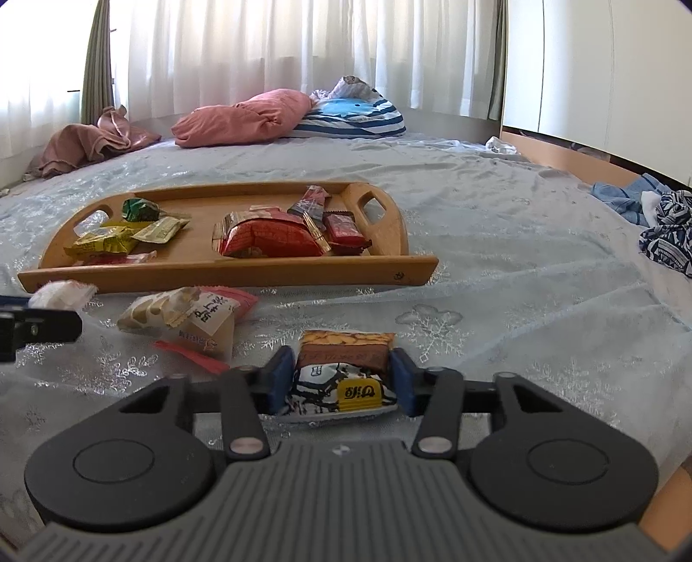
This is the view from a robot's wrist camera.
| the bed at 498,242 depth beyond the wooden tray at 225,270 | 4 inches |
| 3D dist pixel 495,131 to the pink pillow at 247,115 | 55 inches |
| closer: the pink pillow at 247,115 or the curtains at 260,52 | the pink pillow |
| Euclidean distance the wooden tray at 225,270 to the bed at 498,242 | 11 inches |
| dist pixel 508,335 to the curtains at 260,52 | 70 inches |
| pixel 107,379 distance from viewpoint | 5 inches |
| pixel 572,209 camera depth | 20 inches |
